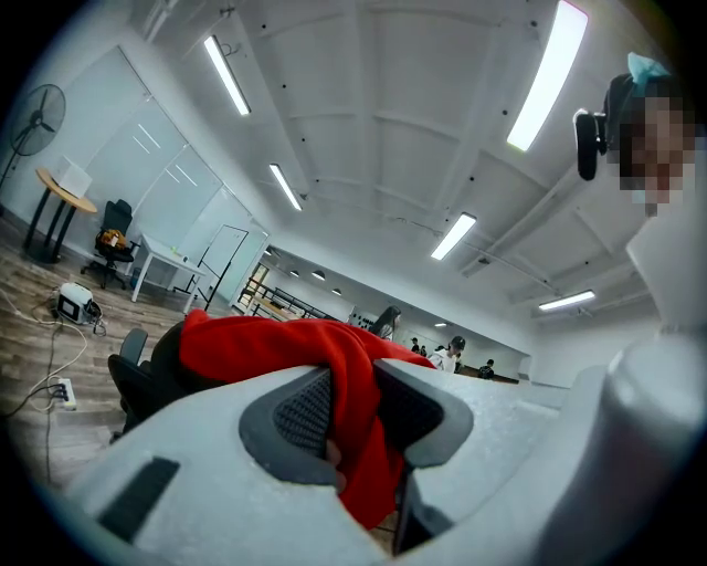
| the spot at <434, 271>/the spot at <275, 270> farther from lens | spot at <275, 270> |
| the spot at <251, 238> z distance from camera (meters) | 4.07 |
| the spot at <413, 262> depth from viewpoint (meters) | 4.17 |
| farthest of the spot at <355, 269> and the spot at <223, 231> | spot at <355, 269> |
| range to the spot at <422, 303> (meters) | 3.98 |
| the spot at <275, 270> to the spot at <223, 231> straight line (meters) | 2.77 |
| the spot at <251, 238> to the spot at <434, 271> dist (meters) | 4.97 |
